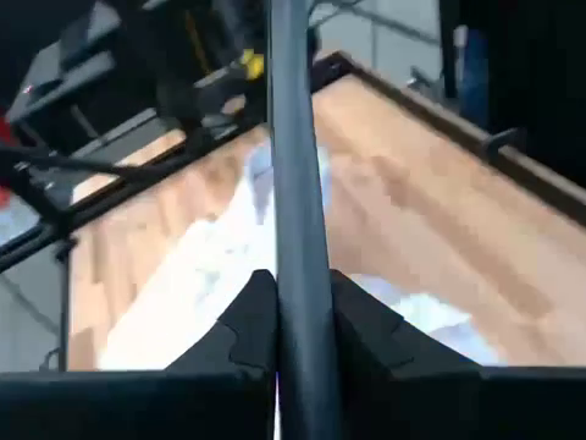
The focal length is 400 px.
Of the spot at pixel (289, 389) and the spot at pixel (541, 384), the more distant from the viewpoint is the spot at pixel (289, 389).
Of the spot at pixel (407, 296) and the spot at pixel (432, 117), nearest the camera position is the spot at pixel (407, 296).
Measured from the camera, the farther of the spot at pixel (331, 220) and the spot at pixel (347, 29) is the spot at pixel (347, 29).
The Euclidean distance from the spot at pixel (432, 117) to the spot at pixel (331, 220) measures 25.8 cm.
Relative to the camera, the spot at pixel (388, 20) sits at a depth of 253.0 cm.
